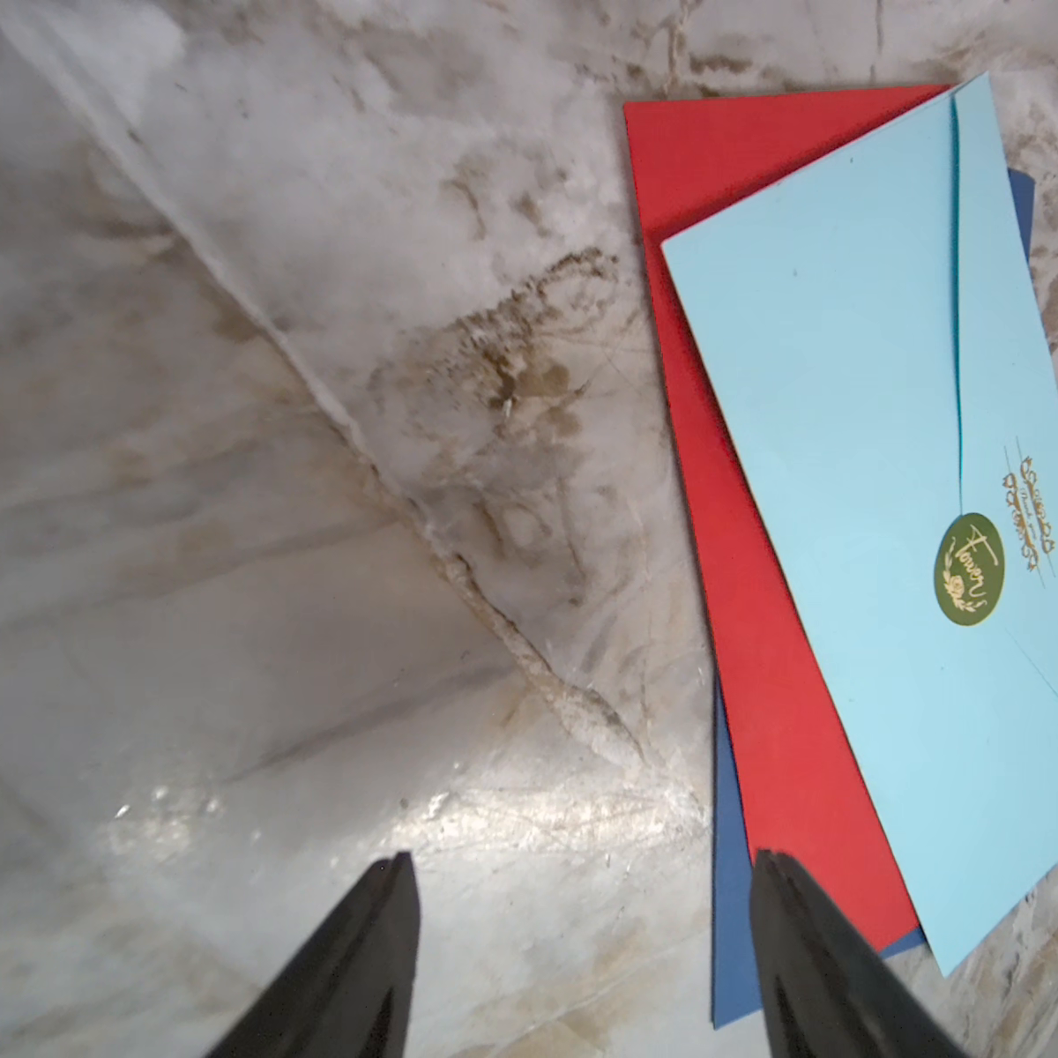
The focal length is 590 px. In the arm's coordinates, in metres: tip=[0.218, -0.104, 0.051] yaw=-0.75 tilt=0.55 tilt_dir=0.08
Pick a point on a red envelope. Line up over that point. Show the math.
Red envelope: pixel (711, 148)
Where the gripper would land: (514, 772)
Offset right in the image ≈ 0.047 m
Offset up in the image ≈ 0.134 m
Image right, in the arm's axes = (cos(yaw), sin(yaw)) = (cos(-0.75), sin(-0.75)) = (0.732, -0.682)
Image up, in the arm's axes = (-sin(yaw), cos(yaw)) = (0.682, 0.732)
Move = offset right * image right + offset up * image up = 0.047 * (0.732, -0.682) + 0.134 * (0.682, 0.732) = (0.126, 0.066) m
Target = tip + move = (0.218, -0.104) + (0.126, 0.066) = (0.344, -0.038) m
Distance to move = sqrt(0.126^2 + 0.066^2) = 0.142 m
Lined up already (within 0.02 m)? 0.142 >= 0.02, so no
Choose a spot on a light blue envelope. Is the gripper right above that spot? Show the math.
Light blue envelope: pixel (857, 299)
Where the gripper would land: (514, 772)
Offset right in the image ≈ 0.094 m
Offset up in the image ≈ 0.108 m
Image right, in the arm's axes = (cos(yaw), sin(yaw)) = (cos(-0.75), sin(-0.75)) = (0.732, -0.682)
Image up, in the arm's axes = (-sin(yaw), cos(yaw)) = (0.682, 0.732)
Move = offset right * image right + offset up * image up = 0.094 * (0.732, -0.682) + 0.108 * (0.682, 0.732) = (0.142, 0.015) m
Target = tip + move = (0.218, -0.104) + (0.142, 0.015) = (0.360, -0.089) m
Distance to move = sqrt(0.142^2 + 0.015^2) = 0.143 m
Lined up (within 0.02 m)? 0.143 >= 0.02, so no
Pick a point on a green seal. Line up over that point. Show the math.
Green seal: pixel (969, 570)
Where the gripper would land: (514, 772)
Offset right in the image ≈ 0.143 m
Offset up in the image ≈ 0.037 m
Image right, in the arm's axes = (cos(yaw), sin(yaw)) = (cos(-0.75), sin(-0.75)) = (0.732, -0.682)
Image up, in the arm's axes = (-sin(yaw), cos(yaw)) = (0.682, 0.732)
Move = offset right * image right + offset up * image up = 0.143 * (0.732, -0.682) + 0.037 * (0.682, 0.732) = (0.130, -0.070) m
Target = tip + move = (0.218, -0.104) + (0.130, -0.070) = (0.348, -0.174) m
Distance to move = sqrt(0.130^2 + (-0.070)^2) = 0.148 m
Lined up already (within 0.02 m)? 0.148 >= 0.02, so no
